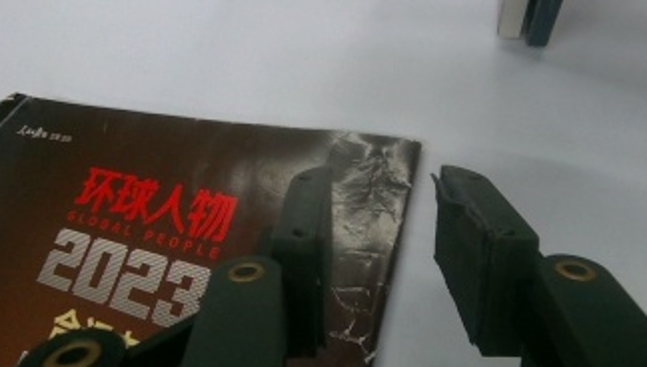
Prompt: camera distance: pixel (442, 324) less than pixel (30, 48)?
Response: yes

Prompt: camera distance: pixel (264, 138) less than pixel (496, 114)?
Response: no

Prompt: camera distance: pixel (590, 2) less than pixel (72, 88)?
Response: yes

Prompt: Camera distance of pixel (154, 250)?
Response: 16.0 cm

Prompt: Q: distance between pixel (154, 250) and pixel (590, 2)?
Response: 17.6 cm

